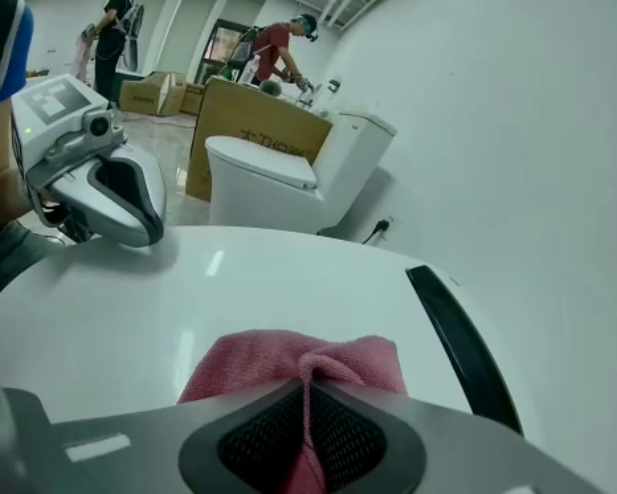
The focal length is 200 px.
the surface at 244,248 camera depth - 8.0 in
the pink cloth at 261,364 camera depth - 4.2 in
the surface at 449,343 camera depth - 6.8 in
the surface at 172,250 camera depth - 6.6 in
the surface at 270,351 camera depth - 4.4 in
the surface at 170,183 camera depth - 42.6 in
